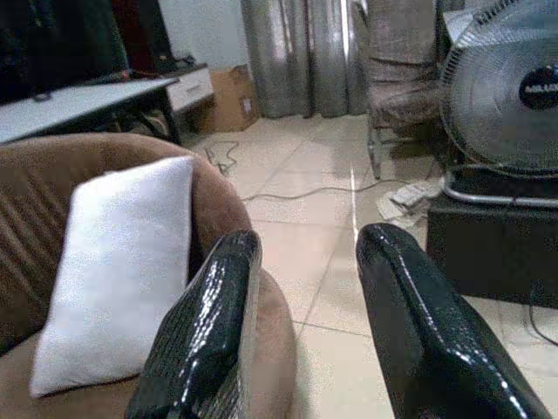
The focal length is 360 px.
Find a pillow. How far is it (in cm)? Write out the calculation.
Pixel: (123, 268)
Opposite edges: (95, 383), (146, 165)
Size in the image = sqrt((146 - 95)^2 + (383 - 165)^2) = 224 px
Real size: about 38.4 cm
Distance from the camera = focal length * real size / size in the image = 360 * 38.4 / 224 = 61.7 cm
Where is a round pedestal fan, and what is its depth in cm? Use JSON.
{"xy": [499, 102], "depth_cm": 86.1}
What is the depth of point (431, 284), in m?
0.068
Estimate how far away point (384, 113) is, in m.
1.594
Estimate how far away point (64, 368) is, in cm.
56.3
